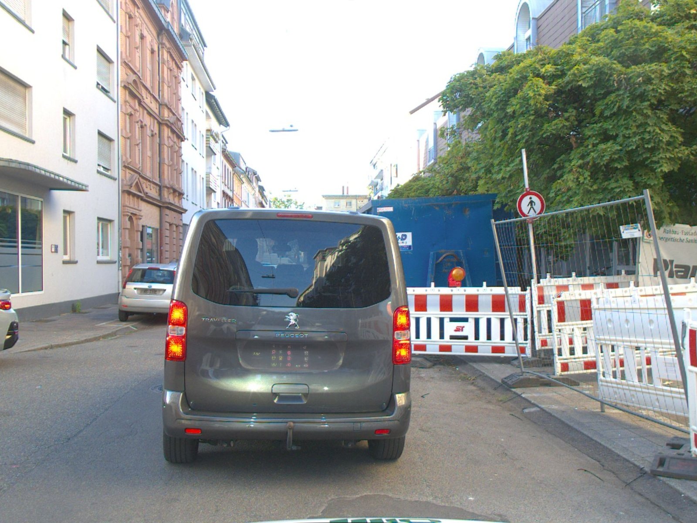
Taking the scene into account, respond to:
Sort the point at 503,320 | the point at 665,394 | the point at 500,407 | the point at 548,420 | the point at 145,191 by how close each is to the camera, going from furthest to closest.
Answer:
1. the point at 145,191
2. the point at 503,320
3. the point at 500,407
4. the point at 548,420
5. the point at 665,394

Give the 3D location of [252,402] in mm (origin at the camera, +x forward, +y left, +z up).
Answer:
(4844, 659, -927)

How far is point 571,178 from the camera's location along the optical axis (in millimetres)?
9707

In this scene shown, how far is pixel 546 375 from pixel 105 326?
1152cm

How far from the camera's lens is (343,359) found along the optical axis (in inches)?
195

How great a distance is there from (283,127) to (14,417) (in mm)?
26828

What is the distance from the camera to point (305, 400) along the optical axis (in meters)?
4.90

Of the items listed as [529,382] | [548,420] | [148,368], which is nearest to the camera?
[548,420]

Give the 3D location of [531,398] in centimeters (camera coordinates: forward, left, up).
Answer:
(804, -209, -149)

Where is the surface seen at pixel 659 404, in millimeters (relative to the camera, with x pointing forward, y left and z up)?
(6332, -2793, -1226)

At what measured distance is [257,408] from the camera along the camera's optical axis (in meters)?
4.83

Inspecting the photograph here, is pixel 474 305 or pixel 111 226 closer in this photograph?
pixel 474 305

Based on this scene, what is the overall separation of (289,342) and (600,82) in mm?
7012

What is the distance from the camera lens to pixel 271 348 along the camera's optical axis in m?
4.87

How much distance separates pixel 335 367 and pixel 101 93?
70.8ft

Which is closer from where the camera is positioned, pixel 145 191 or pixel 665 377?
pixel 665 377

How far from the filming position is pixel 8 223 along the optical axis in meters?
16.6

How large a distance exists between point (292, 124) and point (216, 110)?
2226cm

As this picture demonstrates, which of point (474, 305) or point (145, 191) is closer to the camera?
point (474, 305)

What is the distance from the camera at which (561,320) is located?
8.44 meters

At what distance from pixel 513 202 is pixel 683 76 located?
11.5 ft

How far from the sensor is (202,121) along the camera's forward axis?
48.4m

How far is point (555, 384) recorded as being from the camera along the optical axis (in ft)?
28.1
